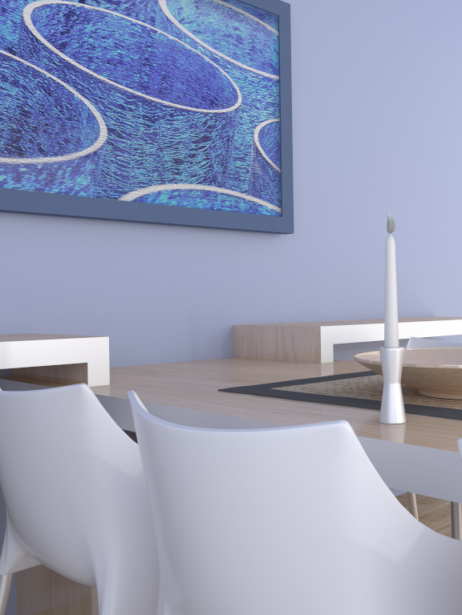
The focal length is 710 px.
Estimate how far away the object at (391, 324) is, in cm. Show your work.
Endpoints: (390, 213), (389, 424)
Physical size ~ 34.8 cm
Apparent size = sqrt((390 - 389)**2 + (424 - 213)**2) = 211 px
Depth = focal length * physical size / apparent size = 710 * 34.8 / 211 = 117.1 cm
